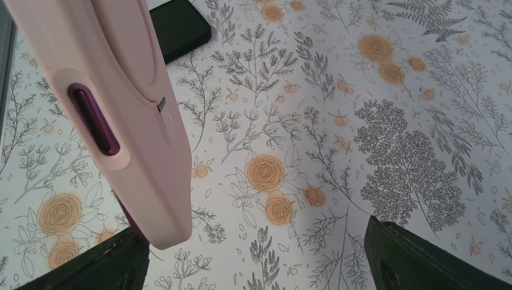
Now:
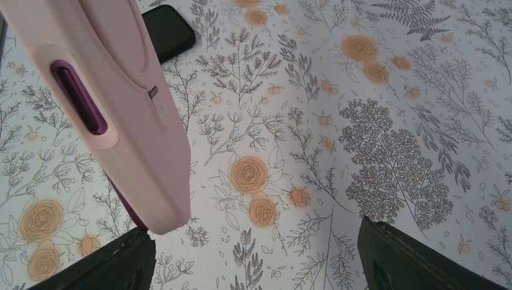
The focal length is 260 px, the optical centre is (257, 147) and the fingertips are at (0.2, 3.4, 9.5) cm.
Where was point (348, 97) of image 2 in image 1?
[364, 97]
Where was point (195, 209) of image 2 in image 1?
[212, 206]
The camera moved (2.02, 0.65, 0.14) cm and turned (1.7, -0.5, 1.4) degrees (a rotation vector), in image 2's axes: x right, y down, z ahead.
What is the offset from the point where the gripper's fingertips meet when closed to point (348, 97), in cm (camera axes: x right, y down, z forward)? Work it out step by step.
Same point in image 1: (364, 97)
Lens distortion: small
Corrected for the turn = (364, 97) rotated by (-1.7, 0.5, -1.4) degrees = (365, 102)
Disparity in x = 365 - 348 = 17 px
Pixels from centre = 365 - 257 = 108 px
Depth = (focal length × move right - pixels from centre × move ahead) / disparity = (260 × 2.02 - 108 × 0.14) / 17 = (525.2 - 15.12) / 17 = 510.08 / 17 = 30.0 cm
Right of the camera = (x - centre x) × depth / focal length = (348 - 257) × 30.0 / 260 = 10.5 cm
Down from the camera = (y - centre y) × depth / focal length = (97 - 147) × 30.0 / 260 = -5.8 cm
From the fingertips = (right, down, depth) - fingertips = (10.5, -5.8, 30.0) - (0.2, 3.4, 9.5) = (10.3, -9.2, 20.5) cm
Between the fingers? no
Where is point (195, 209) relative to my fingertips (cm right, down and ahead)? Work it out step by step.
Same point in image 1: (212, 206)
Lens distortion: small
Corrected for the turn = (212, 206) rotated by (-1.7, 0.5, -1.4) degrees = (216, 215)
Disparity in x = 216 - 195 = 21 px
Pixels from centre = 216 - 257 = -41 px
Depth = (focal length × move right - pixels from centre × move ahead) / disparity = (260 × 2.02 - (-41) × 0.14) / 21 = (525.2 - (-5.74)) / 21 = 530.94 / 21 = 25.3 cm
Right of the camera = (x - centre x) × depth / focal length = (195 - 257) × 25.3 / 260 = -6.0 cm
Down from the camera = (y - centre y) × depth / focal length = (209 - 147) × 25.3 / 260 = 6.0 cm
From the fingertips = (right, down, depth) - fingertips = (-6.0, 6.0, 25.3) - (0.2, 3.4, 9.5) = (-6.2, 2.6, 15.8) cm
Between the fingers? no
